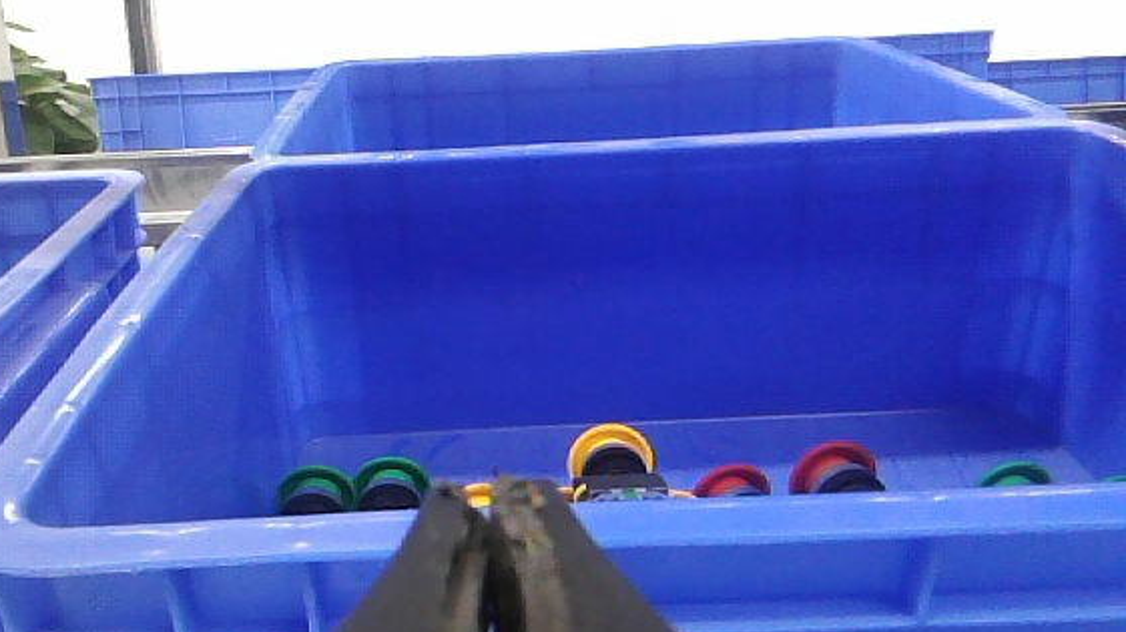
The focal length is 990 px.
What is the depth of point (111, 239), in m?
0.434
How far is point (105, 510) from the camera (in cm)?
27.4
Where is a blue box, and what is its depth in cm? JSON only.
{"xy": [829, 83], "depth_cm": 76.3}
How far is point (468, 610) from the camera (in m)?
0.087
